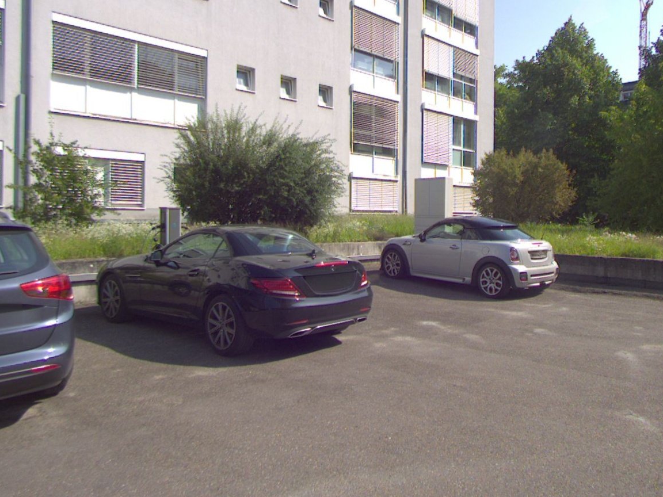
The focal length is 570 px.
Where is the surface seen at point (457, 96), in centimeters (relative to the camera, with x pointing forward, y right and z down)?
(2559, 579, -671)

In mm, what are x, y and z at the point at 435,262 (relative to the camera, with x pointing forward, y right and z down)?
(11025, 2023, 250)

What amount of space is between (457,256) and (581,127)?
27.0m

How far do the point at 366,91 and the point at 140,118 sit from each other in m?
8.94

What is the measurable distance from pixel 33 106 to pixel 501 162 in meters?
15.8

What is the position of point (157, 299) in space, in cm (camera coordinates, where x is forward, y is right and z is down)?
(704, -206, 57)

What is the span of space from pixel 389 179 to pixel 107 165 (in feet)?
35.8

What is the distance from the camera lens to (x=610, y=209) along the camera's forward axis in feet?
66.6

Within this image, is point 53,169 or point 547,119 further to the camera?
point 547,119

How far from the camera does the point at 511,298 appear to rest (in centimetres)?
969

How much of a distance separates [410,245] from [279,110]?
8.80 m

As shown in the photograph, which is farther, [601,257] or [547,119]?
[547,119]

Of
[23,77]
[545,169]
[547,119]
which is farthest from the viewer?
[547,119]

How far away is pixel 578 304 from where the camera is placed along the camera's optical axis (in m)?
9.03

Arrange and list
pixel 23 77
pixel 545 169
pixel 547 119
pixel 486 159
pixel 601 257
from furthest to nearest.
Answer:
pixel 547 119
pixel 486 159
pixel 545 169
pixel 23 77
pixel 601 257

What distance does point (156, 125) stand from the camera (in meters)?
15.7

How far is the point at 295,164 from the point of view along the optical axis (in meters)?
12.4

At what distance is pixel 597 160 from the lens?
3318cm

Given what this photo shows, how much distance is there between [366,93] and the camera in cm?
2142

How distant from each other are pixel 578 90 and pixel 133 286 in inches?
1273

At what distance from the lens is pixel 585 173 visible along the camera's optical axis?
110 ft

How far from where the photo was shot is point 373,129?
21.7 metres

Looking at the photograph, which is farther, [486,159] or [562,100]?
[562,100]
